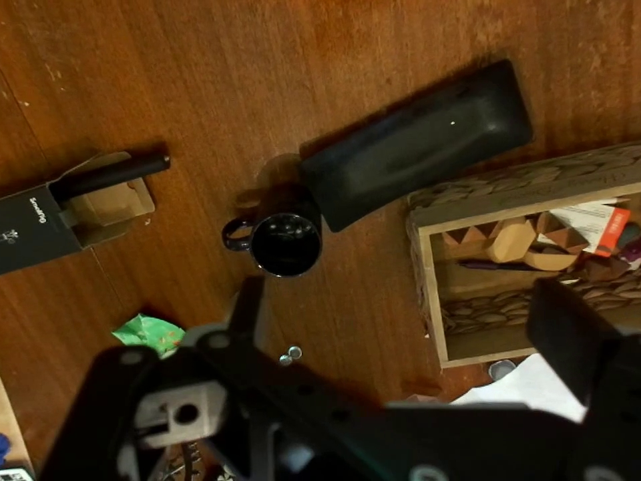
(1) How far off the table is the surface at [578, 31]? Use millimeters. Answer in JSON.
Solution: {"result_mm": 0}
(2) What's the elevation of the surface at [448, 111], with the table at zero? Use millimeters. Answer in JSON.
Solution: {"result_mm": 28}
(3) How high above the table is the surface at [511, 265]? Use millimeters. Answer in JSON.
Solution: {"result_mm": 36}
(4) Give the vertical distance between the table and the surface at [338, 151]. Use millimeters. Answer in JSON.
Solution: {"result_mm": 25}
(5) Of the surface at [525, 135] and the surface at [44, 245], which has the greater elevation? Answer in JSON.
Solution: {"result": "surface at [44, 245]"}
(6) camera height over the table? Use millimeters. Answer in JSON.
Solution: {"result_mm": 582}
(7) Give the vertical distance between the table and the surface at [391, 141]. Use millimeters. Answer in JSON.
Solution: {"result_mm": 22}
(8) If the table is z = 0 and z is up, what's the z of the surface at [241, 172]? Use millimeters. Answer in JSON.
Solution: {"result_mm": 0}
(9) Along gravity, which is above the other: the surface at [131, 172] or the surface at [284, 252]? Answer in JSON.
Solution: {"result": "surface at [284, 252]"}
